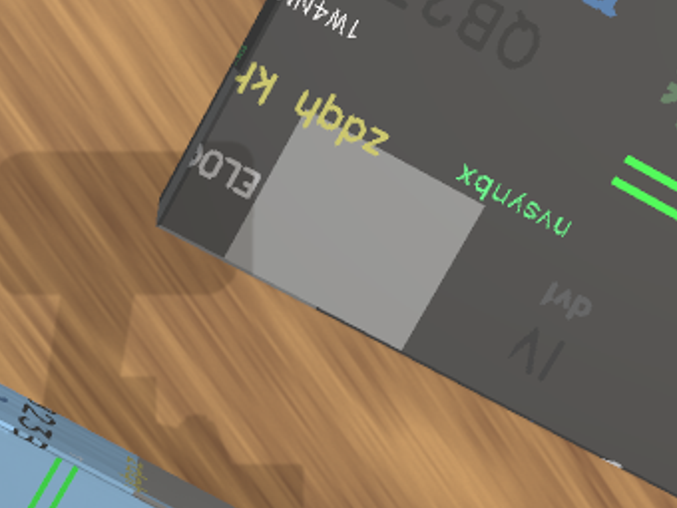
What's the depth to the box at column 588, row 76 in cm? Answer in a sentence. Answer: The estimated depth of the box at column 588, row 76 from the camera is 21 cm.
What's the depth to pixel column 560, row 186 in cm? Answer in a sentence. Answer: The estimated depth of pixel column 560, row 186 from the camera is 22 cm.
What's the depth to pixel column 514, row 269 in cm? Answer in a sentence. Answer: The estimated depth of pixel column 514, row 269 from the camera is 22 cm.
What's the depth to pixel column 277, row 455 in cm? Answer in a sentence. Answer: The estimated depth of pixel column 277, row 455 from the camera is 26 cm.
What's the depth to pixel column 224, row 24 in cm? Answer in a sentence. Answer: The estimated depth of pixel column 224, row 24 from the camera is 24 cm.
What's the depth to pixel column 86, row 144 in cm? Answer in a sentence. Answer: The estimated depth of pixel column 86, row 144 from the camera is 24 cm.
